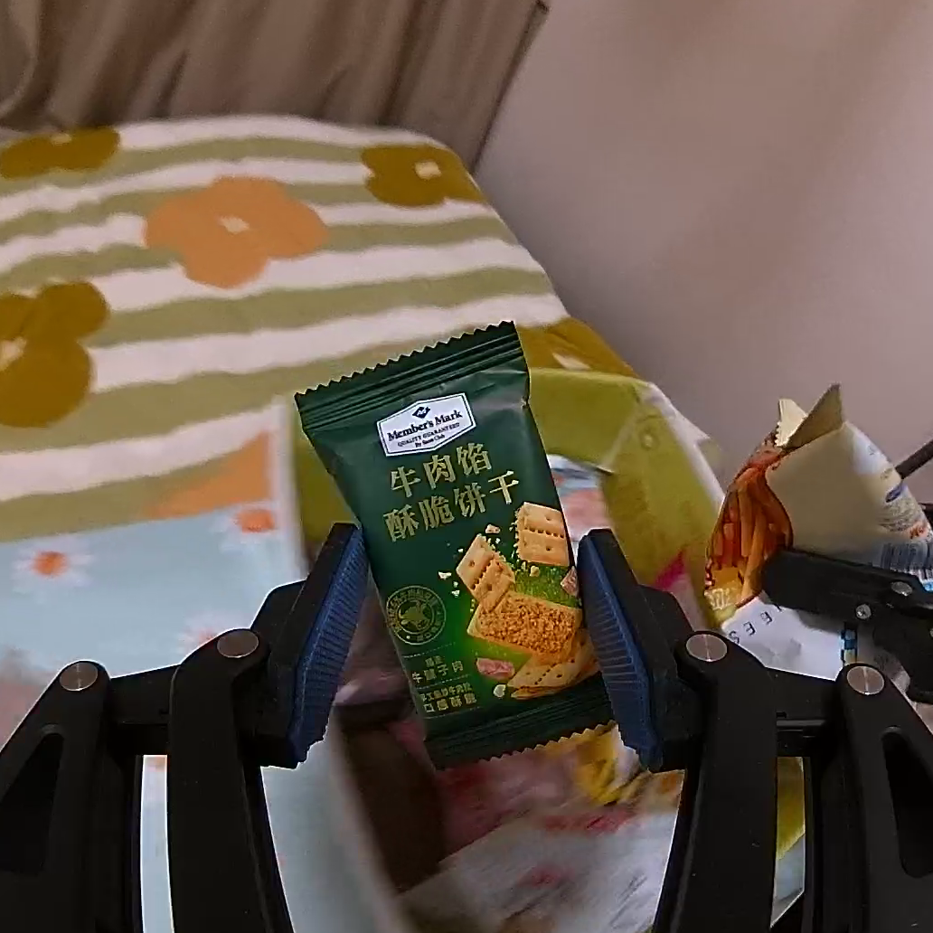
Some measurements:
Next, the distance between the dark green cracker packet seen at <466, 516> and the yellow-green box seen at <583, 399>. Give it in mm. 251
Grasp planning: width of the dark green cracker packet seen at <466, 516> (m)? 0.044
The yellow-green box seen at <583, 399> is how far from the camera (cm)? 35.7
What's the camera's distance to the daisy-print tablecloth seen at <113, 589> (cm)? 28.4
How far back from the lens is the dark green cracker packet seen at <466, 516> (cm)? 11.8
